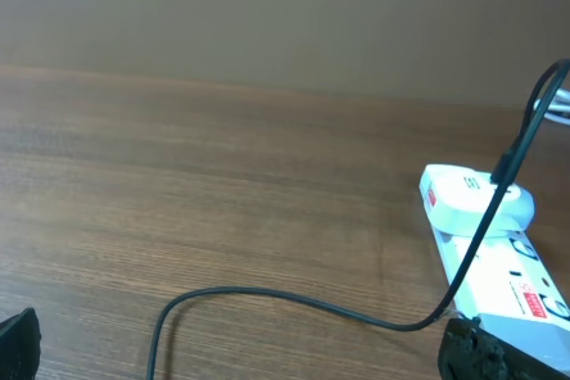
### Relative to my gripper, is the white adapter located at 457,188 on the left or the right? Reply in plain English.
For the white adapter located at 457,188, it's right.

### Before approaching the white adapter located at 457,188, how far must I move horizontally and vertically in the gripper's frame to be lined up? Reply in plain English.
You'd move 157mm right and 57mm down.

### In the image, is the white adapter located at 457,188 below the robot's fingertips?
No.

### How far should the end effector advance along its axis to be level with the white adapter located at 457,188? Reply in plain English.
Roughly 205mm.

